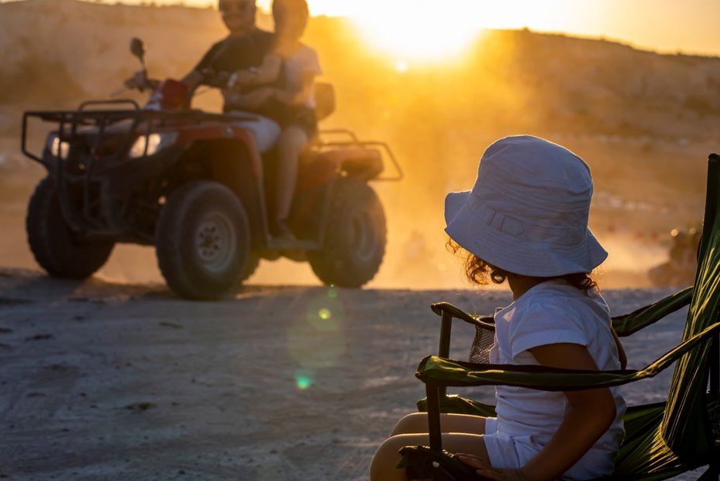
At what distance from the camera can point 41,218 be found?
8.42 meters

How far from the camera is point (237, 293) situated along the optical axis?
8.61 metres

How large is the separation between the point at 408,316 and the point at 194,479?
3760 millimetres

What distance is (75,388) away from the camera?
5023mm

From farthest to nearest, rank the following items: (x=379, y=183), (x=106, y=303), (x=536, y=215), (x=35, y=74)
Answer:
1. (x=35, y=74)
2. (x=379, y=183)
3. (x=106, y=303)
4. (x=536, y=215)

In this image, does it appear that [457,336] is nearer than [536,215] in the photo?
No

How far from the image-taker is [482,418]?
272 centimetres

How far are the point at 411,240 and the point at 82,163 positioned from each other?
12.7m

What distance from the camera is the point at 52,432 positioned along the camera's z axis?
4.29 meters

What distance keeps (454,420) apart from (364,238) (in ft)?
22.3

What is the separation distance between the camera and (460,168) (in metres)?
41.0

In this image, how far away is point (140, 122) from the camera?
7.82m

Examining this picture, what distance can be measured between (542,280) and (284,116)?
6226 mm

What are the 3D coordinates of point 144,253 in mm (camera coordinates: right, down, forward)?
(-3734, 234, 18403)

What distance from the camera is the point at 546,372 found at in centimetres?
219

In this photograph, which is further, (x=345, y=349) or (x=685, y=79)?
(x=685, y=79)

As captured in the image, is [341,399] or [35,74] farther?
[35,74]

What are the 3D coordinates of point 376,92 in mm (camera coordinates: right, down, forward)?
(858, -7688, 55130)

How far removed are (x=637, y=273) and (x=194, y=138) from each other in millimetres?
16118

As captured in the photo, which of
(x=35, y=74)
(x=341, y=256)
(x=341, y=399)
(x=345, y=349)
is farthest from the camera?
(x=35, y=74)

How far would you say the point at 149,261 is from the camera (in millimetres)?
17827

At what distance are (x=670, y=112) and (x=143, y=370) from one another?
201ft

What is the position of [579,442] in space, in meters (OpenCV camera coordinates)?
(0.47, 0.43, 2.28)
